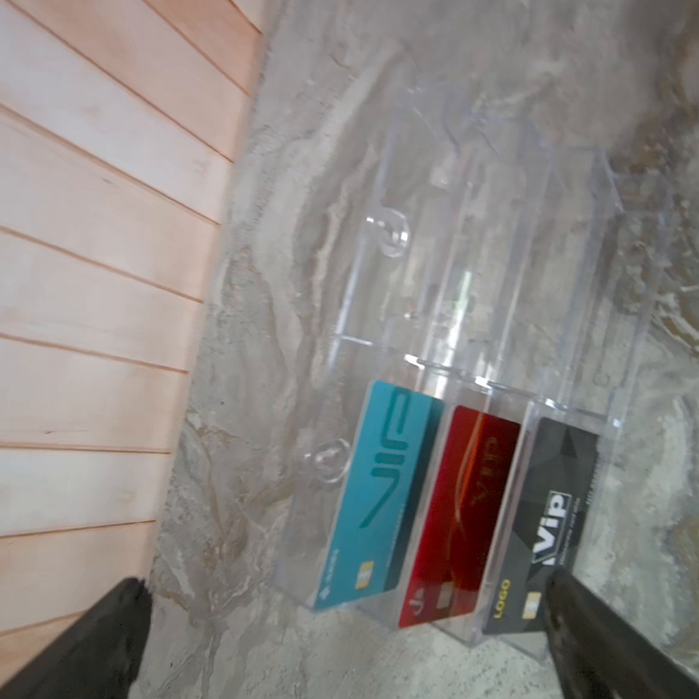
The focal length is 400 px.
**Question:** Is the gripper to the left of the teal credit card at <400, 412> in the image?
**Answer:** Yes.

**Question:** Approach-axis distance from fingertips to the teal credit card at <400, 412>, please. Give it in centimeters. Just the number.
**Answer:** 8.0

